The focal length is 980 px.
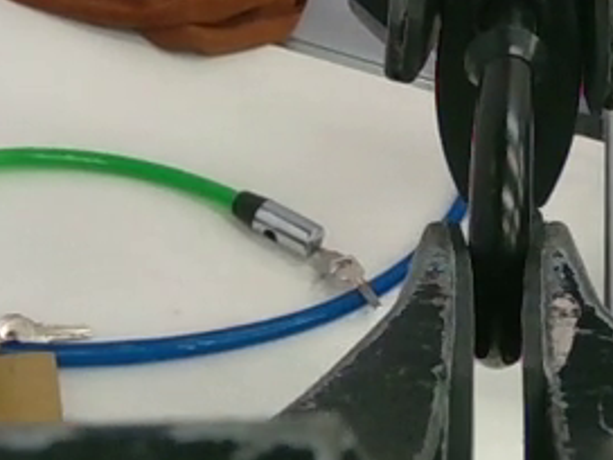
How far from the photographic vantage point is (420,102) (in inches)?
29.62

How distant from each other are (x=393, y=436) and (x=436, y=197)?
61.3 cm

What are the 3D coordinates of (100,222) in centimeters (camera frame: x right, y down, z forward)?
(-11.8, -0.7, 61.7)

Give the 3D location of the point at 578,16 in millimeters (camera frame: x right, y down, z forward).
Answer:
(46, -36, 160)

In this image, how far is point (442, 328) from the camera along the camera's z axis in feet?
0.328

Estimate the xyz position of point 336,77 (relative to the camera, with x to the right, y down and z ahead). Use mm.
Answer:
(24, -118, 758)

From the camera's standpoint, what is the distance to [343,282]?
607 mm

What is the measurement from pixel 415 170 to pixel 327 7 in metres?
0.215

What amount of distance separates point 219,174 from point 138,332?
0.136m

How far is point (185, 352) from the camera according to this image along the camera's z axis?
0.552 m

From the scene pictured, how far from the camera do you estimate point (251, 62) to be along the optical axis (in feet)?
2.477

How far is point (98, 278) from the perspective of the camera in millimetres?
588

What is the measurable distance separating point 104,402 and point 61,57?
28.8 cm

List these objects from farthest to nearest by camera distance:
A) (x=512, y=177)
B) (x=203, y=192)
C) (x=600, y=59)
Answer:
(x=203, y=192) → (x=600, y=59) → (x=512, y=177)

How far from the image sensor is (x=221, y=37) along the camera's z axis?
2.438ft

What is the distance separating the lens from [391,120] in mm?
732

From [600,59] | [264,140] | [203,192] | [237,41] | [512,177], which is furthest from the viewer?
[237,41]

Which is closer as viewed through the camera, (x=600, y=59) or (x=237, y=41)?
(x=600, y=59)

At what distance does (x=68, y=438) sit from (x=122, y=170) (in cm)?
61.6

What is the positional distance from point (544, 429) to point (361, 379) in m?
0.020

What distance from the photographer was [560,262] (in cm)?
11.8

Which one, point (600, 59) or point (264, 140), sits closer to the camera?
point (600, 59)
